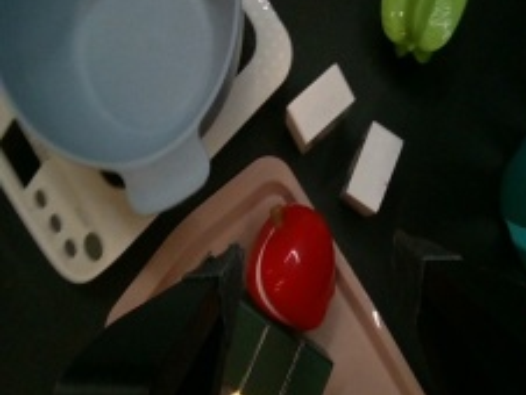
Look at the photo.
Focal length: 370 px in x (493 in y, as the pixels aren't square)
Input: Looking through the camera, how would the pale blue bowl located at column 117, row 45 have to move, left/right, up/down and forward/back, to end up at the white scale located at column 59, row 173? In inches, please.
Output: left by 1.8, then down by 2.2, then forward by 0.7
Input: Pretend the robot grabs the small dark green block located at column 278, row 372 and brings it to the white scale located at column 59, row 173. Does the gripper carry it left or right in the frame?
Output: left
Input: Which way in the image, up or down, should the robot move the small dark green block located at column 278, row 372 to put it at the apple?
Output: up
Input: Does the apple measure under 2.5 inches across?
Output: yes
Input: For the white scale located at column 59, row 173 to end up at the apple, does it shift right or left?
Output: right
